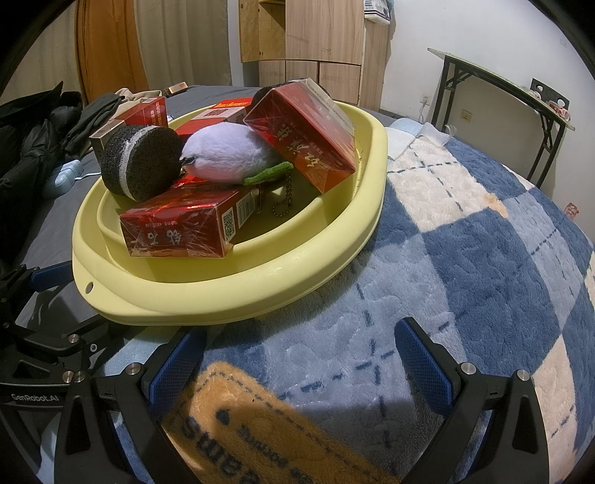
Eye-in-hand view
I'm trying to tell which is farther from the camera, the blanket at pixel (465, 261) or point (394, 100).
Point (394, 100)
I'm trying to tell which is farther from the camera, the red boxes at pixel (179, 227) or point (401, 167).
Point (401, 167)
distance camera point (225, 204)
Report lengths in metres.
0.087 m
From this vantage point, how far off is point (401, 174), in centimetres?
14.1 cm
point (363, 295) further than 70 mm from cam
Yes
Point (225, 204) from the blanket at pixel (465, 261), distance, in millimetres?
120 mm
